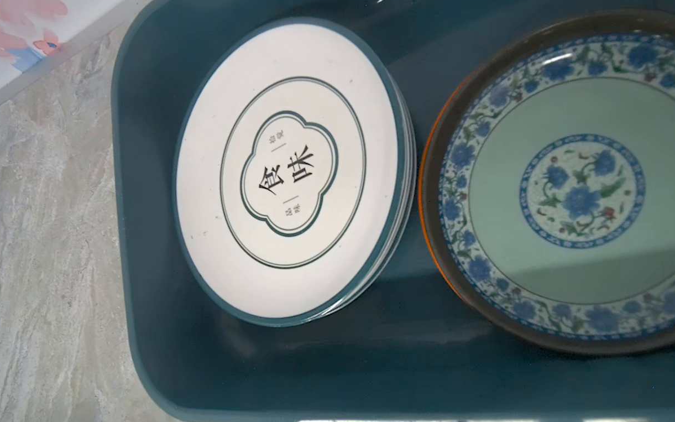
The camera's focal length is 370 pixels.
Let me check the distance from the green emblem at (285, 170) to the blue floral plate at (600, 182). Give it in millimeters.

About 178 millimeters.

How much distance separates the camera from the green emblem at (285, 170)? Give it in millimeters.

About 248 millimeters.

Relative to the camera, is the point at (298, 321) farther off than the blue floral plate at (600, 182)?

Yes.

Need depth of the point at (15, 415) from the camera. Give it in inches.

About 16.3 inches.

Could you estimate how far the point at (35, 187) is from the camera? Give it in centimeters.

About 43.5 centimeters.

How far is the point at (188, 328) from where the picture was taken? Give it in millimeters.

About 264 millimeters.

